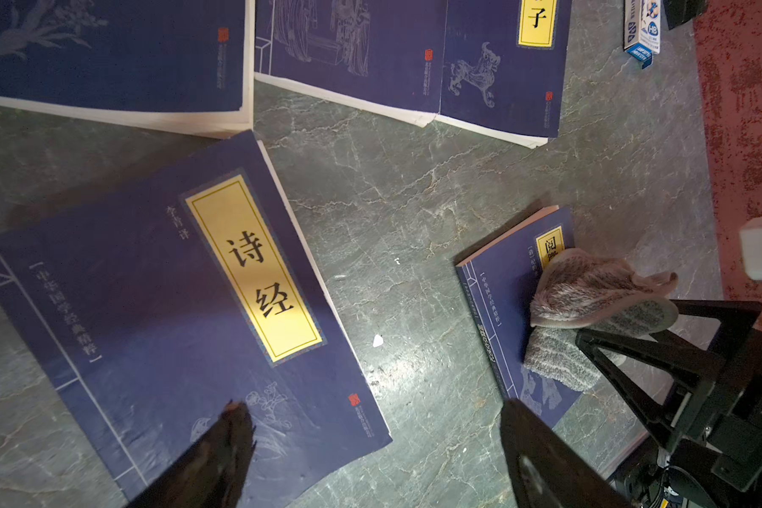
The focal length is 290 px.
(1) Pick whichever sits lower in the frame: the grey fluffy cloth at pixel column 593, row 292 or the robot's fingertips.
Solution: the robot's fingertips
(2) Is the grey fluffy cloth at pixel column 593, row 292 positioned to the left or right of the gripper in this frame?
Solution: right
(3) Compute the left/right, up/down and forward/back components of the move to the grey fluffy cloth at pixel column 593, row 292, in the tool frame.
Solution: right by 0.185 m, then down by 0.051 m, then forward by 0.141 m
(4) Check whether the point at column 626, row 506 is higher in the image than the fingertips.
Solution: no
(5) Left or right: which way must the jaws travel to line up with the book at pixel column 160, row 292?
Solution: left
